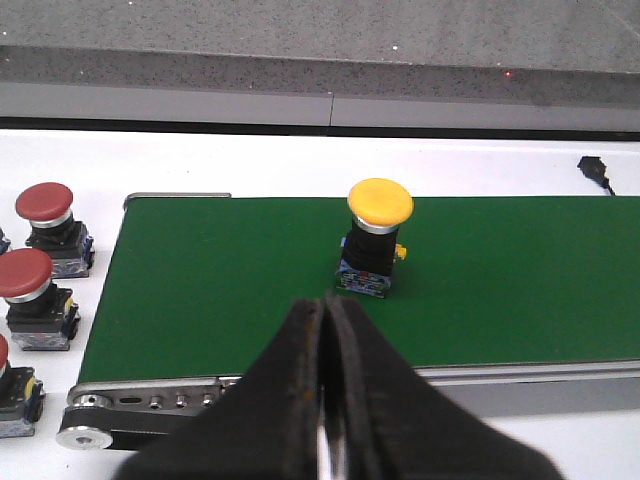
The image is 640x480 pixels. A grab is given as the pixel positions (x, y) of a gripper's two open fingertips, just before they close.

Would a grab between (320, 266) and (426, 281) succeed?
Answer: No

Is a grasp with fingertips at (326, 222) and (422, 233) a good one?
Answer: Yes

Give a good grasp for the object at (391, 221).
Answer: [[327, 223], [422, 243]]

